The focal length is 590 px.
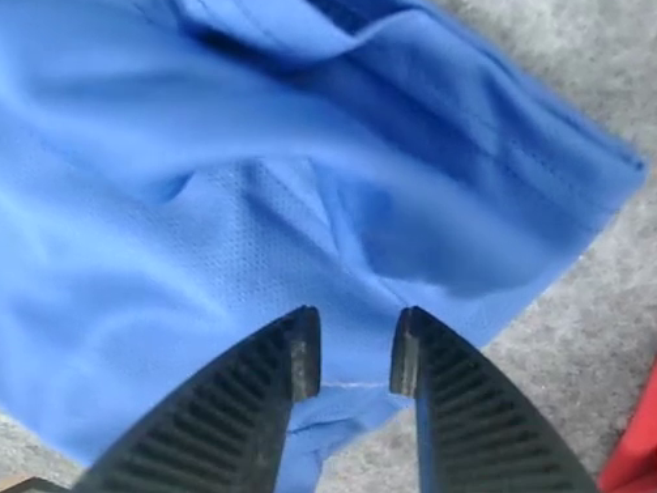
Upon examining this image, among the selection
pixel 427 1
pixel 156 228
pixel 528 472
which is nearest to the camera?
pixel 528 472

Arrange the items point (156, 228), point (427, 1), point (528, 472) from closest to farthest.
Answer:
point (528, 472) → point (427, 1) → point (156, 228)

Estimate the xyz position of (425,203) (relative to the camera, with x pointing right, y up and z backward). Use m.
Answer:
(0.022, 0.010, -0.131)

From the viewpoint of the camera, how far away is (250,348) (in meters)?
0.114

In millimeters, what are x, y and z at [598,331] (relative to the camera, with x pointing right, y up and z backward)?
(76, -24, -163)

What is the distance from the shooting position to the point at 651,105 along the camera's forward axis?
0.409ft

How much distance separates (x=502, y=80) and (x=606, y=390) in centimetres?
10.6

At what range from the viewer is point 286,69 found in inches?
4.96

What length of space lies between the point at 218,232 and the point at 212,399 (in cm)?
5.8

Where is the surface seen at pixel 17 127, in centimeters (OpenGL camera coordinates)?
(-7.2, 2.8, -14.2)

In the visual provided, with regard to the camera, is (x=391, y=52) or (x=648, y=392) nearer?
(x=391, y=52)

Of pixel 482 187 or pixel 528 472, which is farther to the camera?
pixel 482 187

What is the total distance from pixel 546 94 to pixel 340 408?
0.358 feet

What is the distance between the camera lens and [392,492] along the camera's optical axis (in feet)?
0.727

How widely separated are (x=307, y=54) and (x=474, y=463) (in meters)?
0.083

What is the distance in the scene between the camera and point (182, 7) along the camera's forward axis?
0.121m

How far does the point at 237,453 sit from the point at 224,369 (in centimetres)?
2.0

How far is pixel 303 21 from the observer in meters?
0.114

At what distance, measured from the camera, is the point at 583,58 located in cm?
12.2

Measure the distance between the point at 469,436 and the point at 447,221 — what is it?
0.182 feet

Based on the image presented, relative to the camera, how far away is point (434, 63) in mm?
121

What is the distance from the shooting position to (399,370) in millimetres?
126

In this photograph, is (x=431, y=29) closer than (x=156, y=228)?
Yes
